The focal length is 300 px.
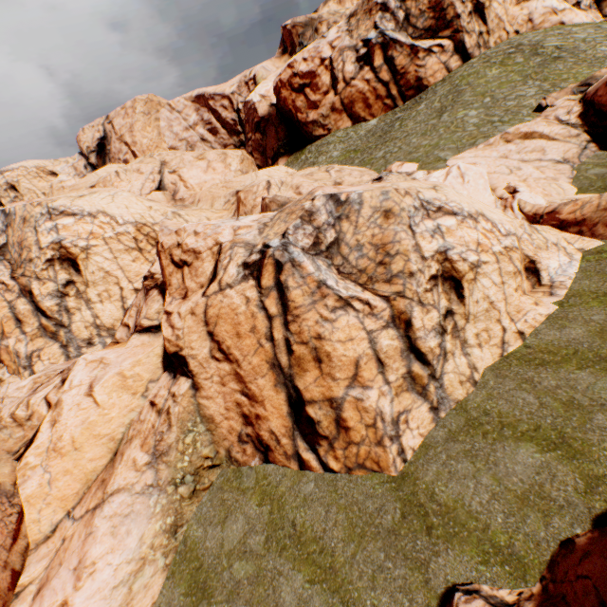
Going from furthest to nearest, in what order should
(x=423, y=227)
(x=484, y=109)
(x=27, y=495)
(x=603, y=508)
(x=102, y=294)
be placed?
(x=484, y=109), (x=102, y=294), (x=27, y=495), (x=423, y=227), (x=603, y=508)

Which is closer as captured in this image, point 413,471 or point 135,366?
point 413,471

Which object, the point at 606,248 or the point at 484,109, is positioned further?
the point at 484,109

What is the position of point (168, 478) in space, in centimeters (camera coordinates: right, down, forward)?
(-491, 635, 1102)

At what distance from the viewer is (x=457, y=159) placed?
2108 cm

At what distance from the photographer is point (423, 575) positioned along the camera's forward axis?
274 inches

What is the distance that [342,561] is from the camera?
7969 mm

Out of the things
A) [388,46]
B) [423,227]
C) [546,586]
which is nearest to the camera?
[546,586]

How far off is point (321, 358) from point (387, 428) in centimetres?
288

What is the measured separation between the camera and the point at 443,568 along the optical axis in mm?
6875

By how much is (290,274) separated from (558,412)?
8.63 metres

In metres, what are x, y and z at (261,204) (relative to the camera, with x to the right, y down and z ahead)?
(-3.28, -7.71, 23.61)

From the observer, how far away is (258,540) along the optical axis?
9.48 meters

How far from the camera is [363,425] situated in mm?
9594

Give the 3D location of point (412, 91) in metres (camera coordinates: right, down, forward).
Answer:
(14.51, -28.33, 40.56)

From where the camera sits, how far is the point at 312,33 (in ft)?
180

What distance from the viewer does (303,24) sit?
2216 inches

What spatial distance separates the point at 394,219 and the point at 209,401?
9.73 meters

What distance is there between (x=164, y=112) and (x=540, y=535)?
8809 cm

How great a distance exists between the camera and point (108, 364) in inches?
582

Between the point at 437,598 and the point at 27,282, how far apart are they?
2873cm

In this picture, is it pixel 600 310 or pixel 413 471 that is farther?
pixel 600 310

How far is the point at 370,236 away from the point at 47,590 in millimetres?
15239
